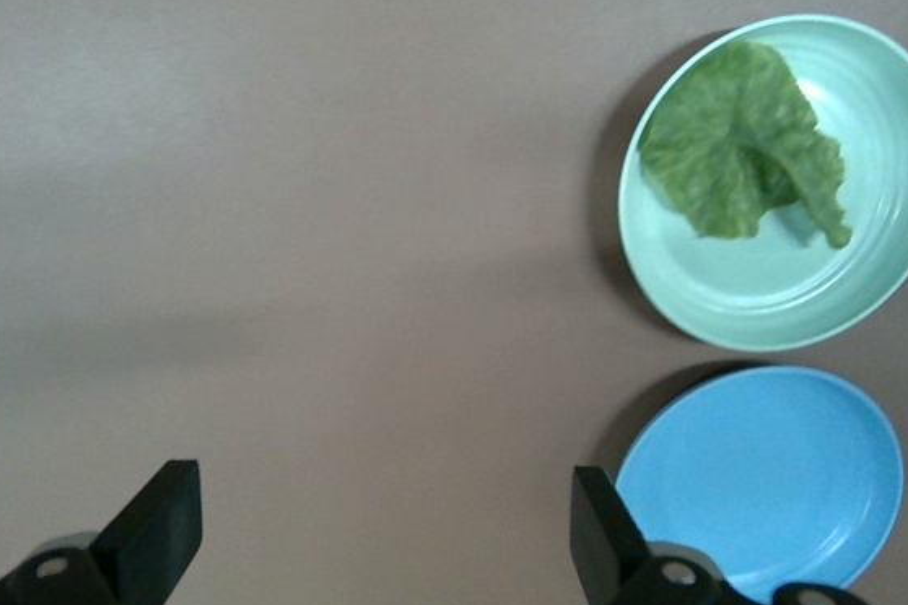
Would an arrow drawn from the gripper pointing away from the green lettuce aim to the left or right?
(A) left
(B) right

A

Splitting the photo down the middle, which half would be safe to throw away if the mint green plate located at <777, 290> is needed, right or left?
(A) right
(B) left

B

Would a person facing the camera need to reach to their right to get the green lettuce?
(A) no
(B) yes

A

